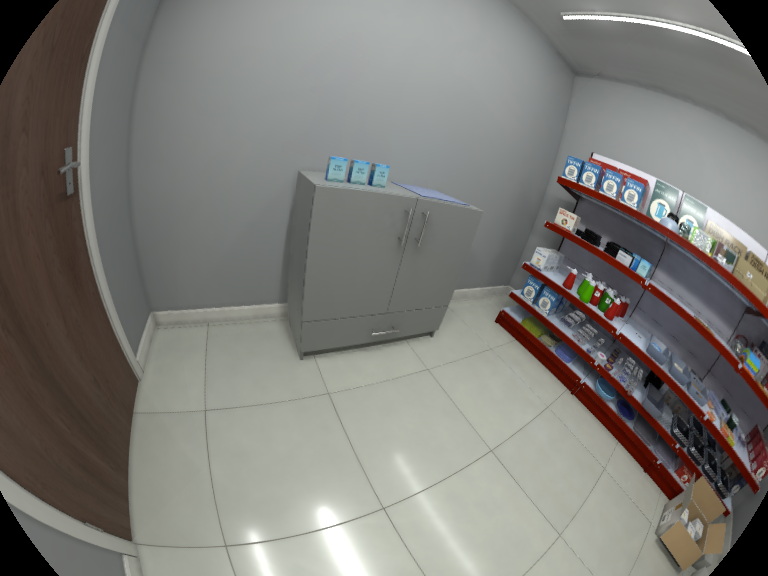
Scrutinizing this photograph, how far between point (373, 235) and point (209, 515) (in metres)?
1.298

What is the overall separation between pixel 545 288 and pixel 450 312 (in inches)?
31.12

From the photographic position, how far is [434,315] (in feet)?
5.206

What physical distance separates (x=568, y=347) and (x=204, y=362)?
241.0cm

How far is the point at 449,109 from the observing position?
4.302 feet

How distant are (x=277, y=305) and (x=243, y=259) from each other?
372mm

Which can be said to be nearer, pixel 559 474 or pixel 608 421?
pixel 559 474

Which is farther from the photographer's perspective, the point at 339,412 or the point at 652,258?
the point at 652,258

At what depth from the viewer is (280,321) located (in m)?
1.538

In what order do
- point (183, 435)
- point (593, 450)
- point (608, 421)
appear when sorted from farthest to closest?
1. point (608, 421)
2. point (593, 450)
3. point (183, 435)

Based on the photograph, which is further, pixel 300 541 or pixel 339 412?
pixel 339 412

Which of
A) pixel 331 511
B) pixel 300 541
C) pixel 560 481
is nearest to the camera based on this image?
pixel 300 541

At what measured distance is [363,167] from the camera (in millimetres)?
1024

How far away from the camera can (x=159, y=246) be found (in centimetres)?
99.5

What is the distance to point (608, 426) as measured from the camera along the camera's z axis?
114.7 cm

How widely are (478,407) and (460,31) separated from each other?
7.380 ft

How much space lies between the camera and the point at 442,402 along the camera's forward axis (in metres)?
1.269

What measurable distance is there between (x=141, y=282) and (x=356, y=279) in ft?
4.007

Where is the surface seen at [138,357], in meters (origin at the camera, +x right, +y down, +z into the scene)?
(-1.214, 0.344, 0.856)

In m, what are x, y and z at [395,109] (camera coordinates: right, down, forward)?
(0.063, -0.970, 1.195)

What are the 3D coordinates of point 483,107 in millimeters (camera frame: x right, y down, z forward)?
(671, -1218, 1385)

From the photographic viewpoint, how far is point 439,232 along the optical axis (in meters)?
1.245

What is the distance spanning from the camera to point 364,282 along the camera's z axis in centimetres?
120.4
